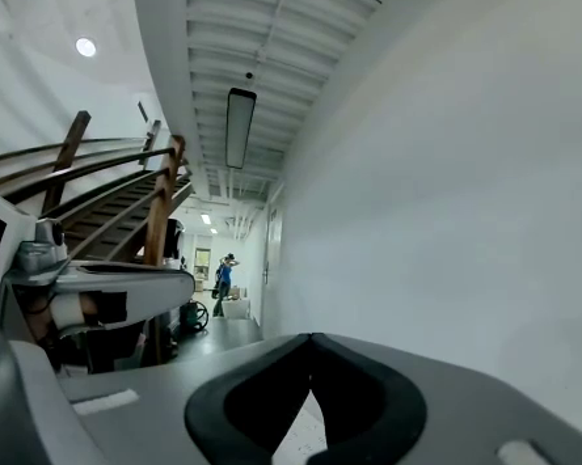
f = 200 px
Q: How far off is the person from whoever took this picture?
A: Estimated at 207.8 inches.
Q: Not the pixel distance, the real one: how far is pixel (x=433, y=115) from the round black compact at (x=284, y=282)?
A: I can't answer that: there isn't a round black compact in the photo.
